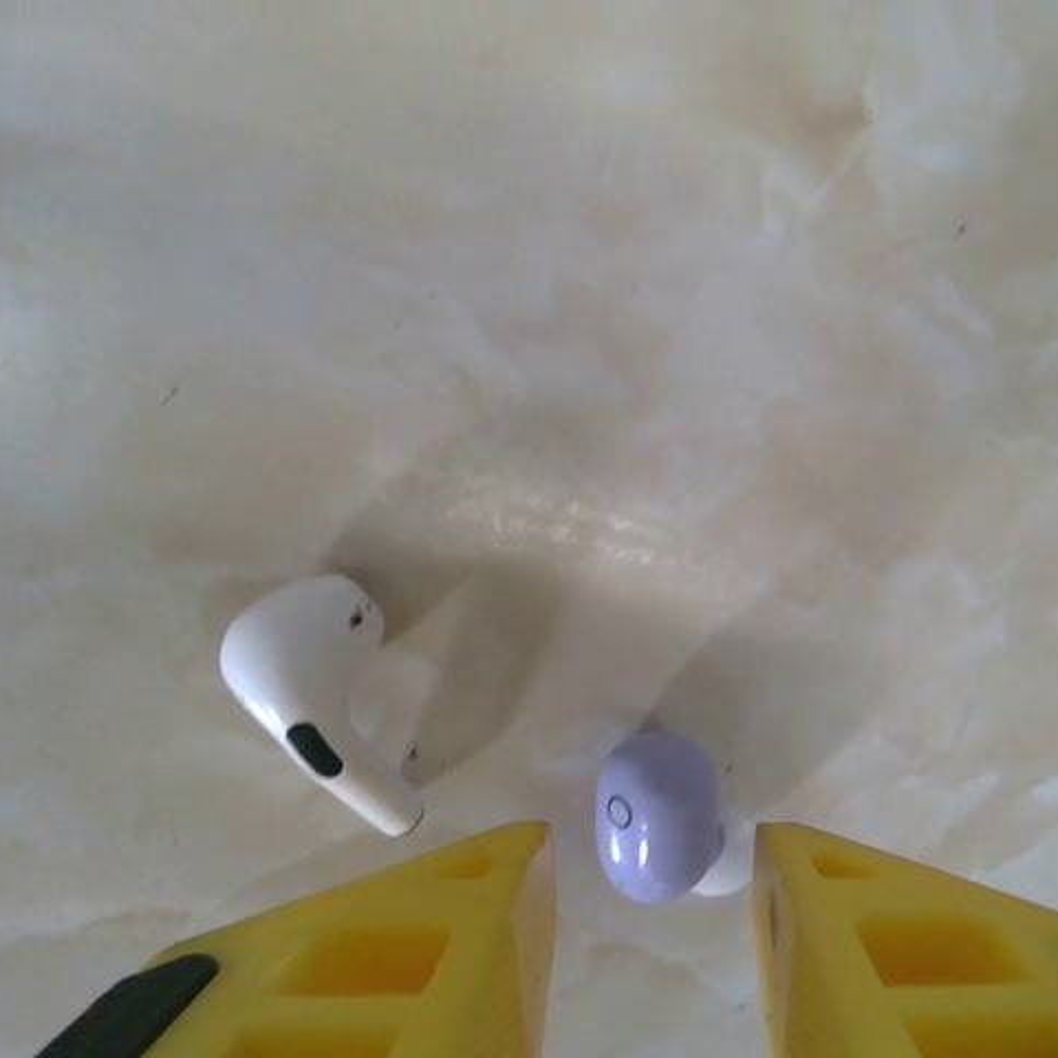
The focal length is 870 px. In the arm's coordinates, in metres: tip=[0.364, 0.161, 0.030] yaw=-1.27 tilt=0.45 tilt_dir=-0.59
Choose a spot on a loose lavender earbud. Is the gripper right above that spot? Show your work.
Loose lavender earbud: at (657, 816)
Where the gripper would land: (617, 810)
Gap right in the image: about 0.004 m
Gap up in the image: about 0.000 m
Image right, in the arm's axes = (cos(yaw), sin(yaw)) = (cos(-1.27), sin(-1.27)) = (0.296, -0.955)
Image up, in the arm's axes = (-sin(yaw), cos(yaw)) = (0.955, 0.296)
Move = gap right * image right + gap up * image up = 0.004 * (0.296, -0.955) + 0.000 * (0.955, 0.296) = (0.001, -0.004) m
New position = tip + move = (0.364, 0.161) + (0.001, -0.004) = (0.365, 0.157) m
Distance to move = sqrt(0.001^2 + (-0.004)^2) = 0.004 m
Lined up (within 0.02 m)? 0.004 < 0.02, so yes
